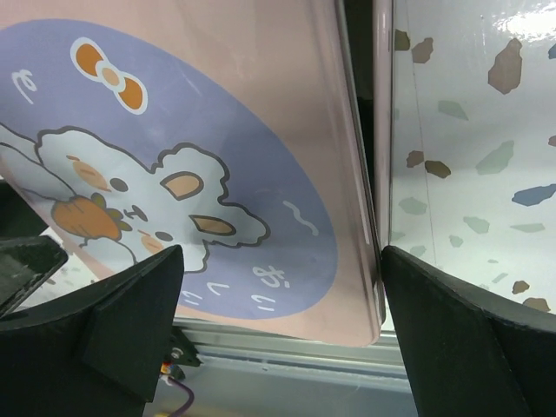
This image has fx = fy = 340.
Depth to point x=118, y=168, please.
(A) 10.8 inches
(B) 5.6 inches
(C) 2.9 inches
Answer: B
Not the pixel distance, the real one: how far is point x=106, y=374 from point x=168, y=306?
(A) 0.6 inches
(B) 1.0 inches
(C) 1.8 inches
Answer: C
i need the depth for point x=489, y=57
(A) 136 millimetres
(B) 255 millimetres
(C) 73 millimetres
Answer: A
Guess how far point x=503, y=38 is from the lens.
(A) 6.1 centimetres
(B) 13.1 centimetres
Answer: B
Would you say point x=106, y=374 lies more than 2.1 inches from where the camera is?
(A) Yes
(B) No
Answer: A
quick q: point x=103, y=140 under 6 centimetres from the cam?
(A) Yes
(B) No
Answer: B
